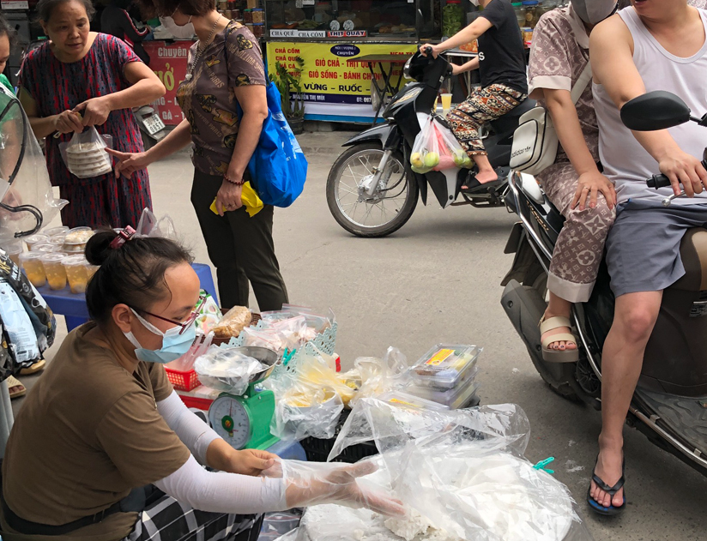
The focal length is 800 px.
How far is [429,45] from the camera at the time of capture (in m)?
5.37

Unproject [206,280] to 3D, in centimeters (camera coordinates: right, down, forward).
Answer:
(-63, 4, 348)

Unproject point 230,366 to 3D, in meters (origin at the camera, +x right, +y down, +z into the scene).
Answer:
(-0.40, 0.31, 2.67)

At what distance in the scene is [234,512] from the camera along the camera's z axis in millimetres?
1895

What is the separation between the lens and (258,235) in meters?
3.50

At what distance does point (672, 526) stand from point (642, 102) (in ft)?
4.56

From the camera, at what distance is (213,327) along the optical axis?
10.1 ft

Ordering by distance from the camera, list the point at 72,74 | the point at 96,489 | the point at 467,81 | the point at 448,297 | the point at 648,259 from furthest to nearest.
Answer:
the point at 467,81
the point at 448,297
the point at 72,74
the point at 648,259
the point at 96,489

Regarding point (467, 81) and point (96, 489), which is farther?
point (467, 81)

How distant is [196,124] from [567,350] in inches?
69.7

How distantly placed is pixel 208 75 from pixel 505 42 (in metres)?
2.66

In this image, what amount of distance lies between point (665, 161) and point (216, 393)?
5.26 feet

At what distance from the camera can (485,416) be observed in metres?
2.38

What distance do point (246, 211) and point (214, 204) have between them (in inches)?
5.5

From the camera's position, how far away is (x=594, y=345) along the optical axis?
281 centimetres

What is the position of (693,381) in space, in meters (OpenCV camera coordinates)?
(1.16, 0.38, 2.69)

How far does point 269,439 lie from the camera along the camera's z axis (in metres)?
2.63

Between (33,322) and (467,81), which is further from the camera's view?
(467,81)

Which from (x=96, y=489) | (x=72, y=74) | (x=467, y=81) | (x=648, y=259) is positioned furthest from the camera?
(x=467, y=81)

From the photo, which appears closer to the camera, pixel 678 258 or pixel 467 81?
pixel 678 258

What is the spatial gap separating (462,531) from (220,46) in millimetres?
2176

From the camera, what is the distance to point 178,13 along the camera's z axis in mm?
3201

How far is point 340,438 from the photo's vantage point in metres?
2.36
